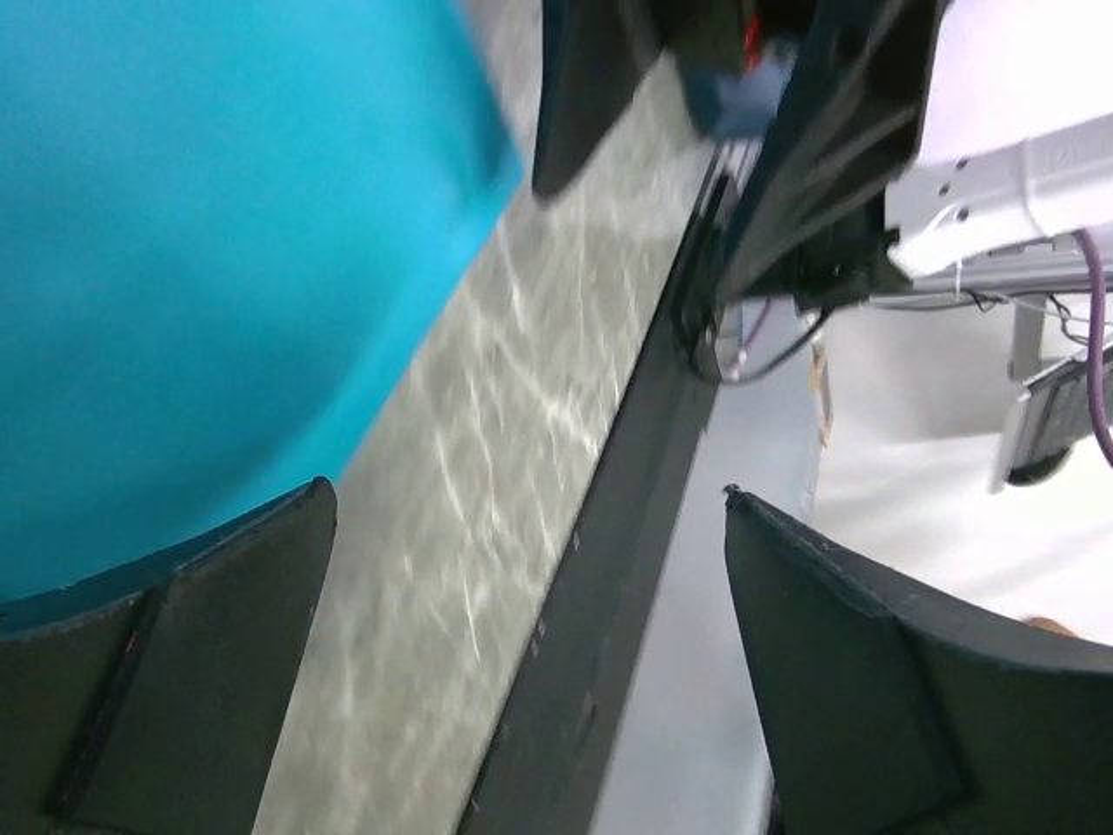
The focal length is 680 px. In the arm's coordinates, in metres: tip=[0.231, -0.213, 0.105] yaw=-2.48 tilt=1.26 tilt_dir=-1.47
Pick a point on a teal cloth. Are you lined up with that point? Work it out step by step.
Teal cloth: at (253, 190)
Going straight down, the gripper lands at: (250, 488)
Offset right in the image ≈ -0.005 m
Offset up in the image ≈ 0.088 m
Image right, in the arm's axes = (cos(yaw), sin(yaw)) = (cos(-2.48), sin(-2.48)) = (-0.789, -0.614)
Image up, in the arm's axes = (-sin(yaw), cos(yaw)) = (0.614, -0.789)
Move = offset right × image right + offset up × image up = -0.005 × (-0.789, -0.614) + 0.088 × (0.614, -0.789) = (0.058, -0.066) m
New position = tip + move = (0.231, -0.213) + (0.058, -0.066) = (0.289, -0.279) m
Length of the move = √(0.058² + (-0.066)²) = 0.088 m
Lined up (within 0.02 m)? 0.088 ≥ 0.02, so no
